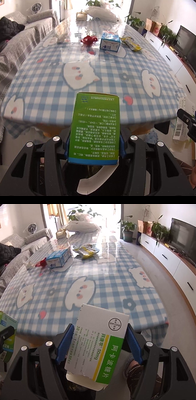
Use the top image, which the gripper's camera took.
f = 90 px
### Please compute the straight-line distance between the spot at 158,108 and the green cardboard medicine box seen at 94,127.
around 0.187 metres

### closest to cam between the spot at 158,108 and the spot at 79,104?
the spot at 79,104

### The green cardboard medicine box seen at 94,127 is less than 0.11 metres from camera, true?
yes

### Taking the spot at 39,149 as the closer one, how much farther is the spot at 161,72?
around 0.215 metres

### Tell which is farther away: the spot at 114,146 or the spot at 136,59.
the spot at 136,59

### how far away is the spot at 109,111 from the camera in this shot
around 0.091 metres

